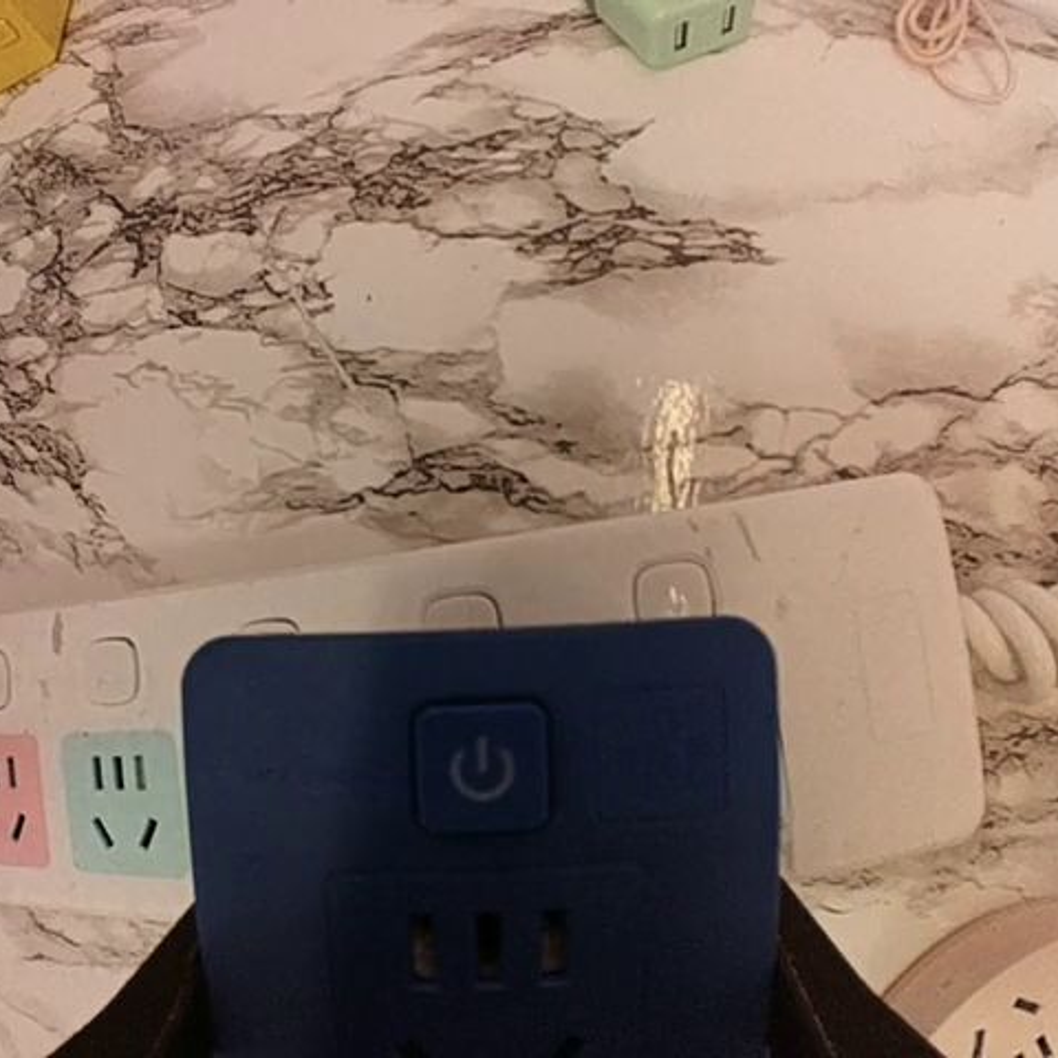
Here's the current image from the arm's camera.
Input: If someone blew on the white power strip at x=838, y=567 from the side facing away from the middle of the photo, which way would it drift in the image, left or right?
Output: Left
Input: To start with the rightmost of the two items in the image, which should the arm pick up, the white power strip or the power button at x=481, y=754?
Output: The white power strip
